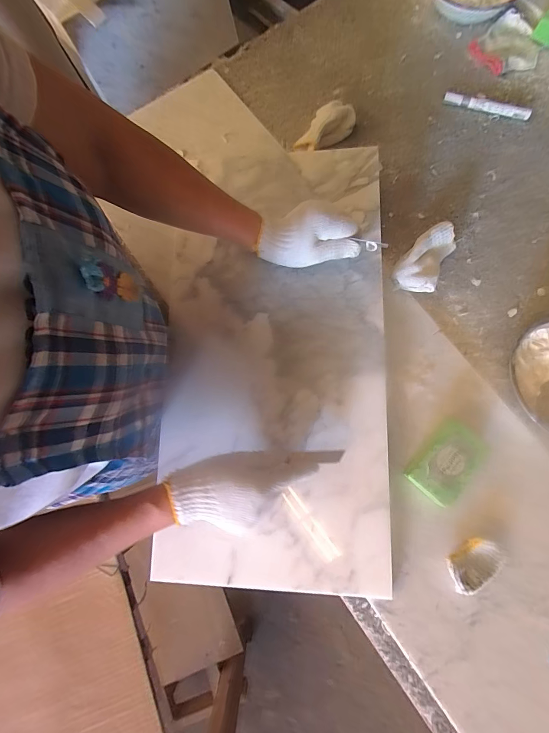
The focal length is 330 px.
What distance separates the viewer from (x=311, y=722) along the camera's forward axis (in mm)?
1015

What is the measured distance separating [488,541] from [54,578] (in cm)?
47.6

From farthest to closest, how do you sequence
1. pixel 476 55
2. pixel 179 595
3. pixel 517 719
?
pixel 179 595
pixel 476 55
pixel 517 719

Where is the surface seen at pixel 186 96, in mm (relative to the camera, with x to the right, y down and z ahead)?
(-147, -451, 555)

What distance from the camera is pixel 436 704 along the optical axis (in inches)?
15.11

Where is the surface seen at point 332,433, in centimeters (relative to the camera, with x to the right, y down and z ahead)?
(7.5, 8.7, 43.2)

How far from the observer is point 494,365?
0.472m

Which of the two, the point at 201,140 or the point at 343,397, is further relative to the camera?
the point at 201,140

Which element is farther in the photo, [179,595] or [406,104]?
[179,595]

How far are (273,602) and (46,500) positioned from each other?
1125 mm

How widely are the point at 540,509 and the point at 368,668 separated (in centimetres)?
95.4

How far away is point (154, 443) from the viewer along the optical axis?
1.721 ft

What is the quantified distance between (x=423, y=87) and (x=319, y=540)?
743 mm

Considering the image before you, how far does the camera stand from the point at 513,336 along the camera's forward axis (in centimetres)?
48.0

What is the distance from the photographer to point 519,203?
0.526 metres

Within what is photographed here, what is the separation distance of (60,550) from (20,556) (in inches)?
1.31

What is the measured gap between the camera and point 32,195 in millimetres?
200

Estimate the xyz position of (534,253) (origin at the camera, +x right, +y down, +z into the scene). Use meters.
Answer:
(0.398, -0.173, 0.508)

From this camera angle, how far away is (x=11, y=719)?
498mm

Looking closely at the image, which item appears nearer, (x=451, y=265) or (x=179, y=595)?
(x=451, y=265)

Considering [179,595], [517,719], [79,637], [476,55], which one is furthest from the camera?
[179,595]

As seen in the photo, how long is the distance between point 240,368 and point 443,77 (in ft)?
2.024

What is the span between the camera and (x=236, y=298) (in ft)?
1.551
